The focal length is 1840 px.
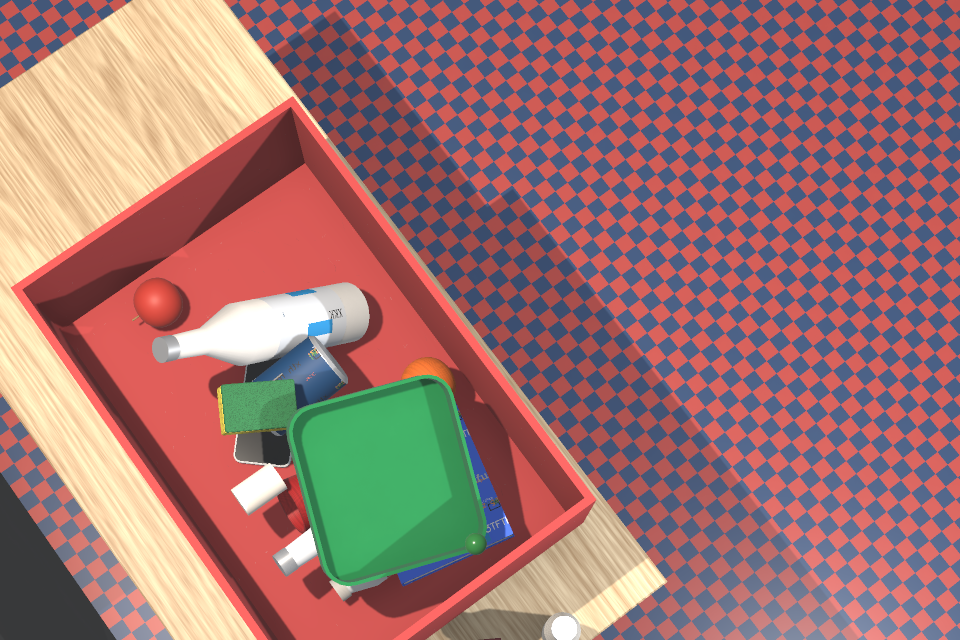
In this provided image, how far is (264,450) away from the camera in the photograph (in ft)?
7.57

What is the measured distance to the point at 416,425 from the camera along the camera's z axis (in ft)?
7.13

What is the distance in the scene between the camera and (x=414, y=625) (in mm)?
2055

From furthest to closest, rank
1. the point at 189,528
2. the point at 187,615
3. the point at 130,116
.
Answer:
1. the point at 130,116
2. the point at 187,615
3. the point at 189,528

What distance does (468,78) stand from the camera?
134.01 inches

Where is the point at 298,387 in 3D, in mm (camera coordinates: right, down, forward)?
(-216, 80, 2185)

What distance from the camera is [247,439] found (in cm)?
231.1

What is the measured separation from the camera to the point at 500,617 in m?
2.28

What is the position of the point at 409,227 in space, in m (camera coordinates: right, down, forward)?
(-0.128, -0.168, 3.337)

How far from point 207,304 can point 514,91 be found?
119.1cm

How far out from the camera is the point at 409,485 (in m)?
2.17

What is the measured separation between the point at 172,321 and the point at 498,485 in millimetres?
460

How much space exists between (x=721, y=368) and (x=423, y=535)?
4.051 feet

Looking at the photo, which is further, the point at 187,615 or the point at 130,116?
the point at 130,116

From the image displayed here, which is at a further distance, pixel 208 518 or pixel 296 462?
pixel 208 518

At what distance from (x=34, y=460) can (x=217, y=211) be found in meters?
1.07

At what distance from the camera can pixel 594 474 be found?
324.0cm
